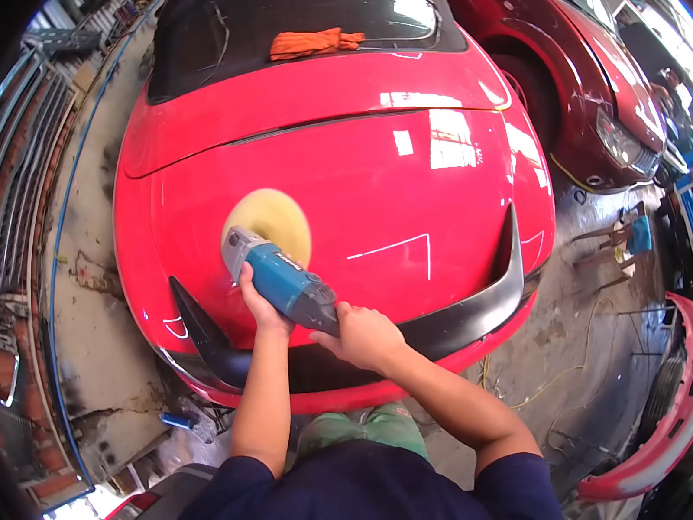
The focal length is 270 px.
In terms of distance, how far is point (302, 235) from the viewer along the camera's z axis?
54.3cm

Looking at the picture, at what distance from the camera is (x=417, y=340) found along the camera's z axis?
1.801 feet

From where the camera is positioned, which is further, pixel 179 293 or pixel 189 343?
pixel 189 343

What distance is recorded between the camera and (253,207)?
1.790 feet

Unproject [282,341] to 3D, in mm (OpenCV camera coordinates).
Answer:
(-112, 141, 443)

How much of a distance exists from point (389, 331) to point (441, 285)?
1.263ft

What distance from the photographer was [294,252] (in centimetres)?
54.1

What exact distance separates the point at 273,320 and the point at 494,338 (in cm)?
75.9

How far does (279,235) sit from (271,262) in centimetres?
11.2

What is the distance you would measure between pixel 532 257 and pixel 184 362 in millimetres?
1236

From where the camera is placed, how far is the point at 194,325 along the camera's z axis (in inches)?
22.12

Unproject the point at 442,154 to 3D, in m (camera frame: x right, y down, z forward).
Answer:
(0.577, -0.646, 1.459)

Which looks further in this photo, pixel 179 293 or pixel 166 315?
pixel 166 315

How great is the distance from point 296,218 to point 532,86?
1.413 m

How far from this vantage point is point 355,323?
1.260ft

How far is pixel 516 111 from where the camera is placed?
2.317ft

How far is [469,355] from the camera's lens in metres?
0.799

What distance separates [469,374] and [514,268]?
0.956 meters

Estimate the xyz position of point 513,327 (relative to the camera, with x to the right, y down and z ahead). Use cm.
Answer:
(61.4, 25.0, 82.3)

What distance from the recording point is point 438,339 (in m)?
0.551
